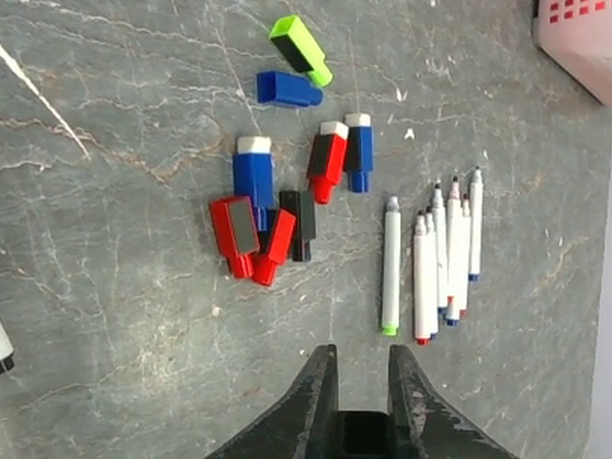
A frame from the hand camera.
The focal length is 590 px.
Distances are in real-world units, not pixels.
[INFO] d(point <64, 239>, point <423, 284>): 22.8 cm
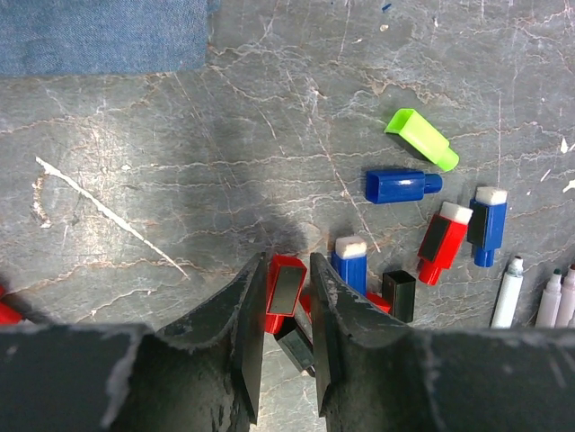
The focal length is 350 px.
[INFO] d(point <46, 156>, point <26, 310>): 6.0 cm
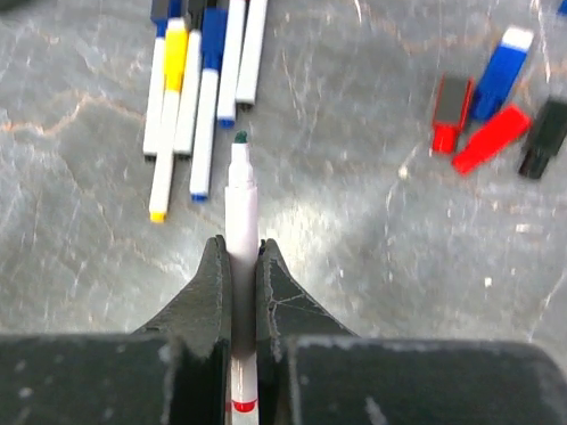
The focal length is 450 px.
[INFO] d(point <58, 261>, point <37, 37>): 15.3 cm
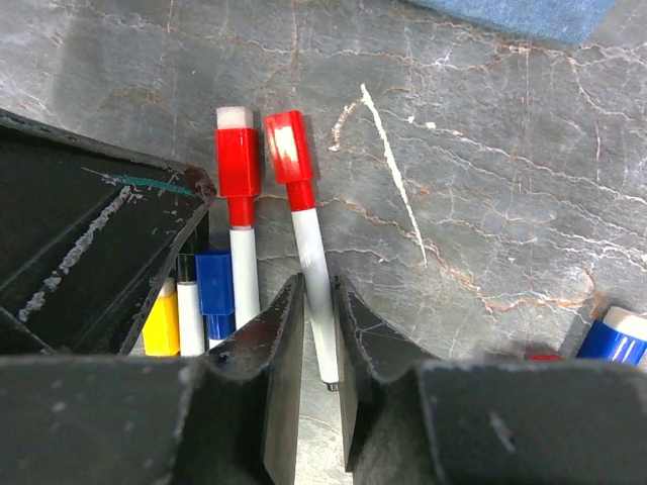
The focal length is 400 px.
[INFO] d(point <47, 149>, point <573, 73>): 15.6 cm
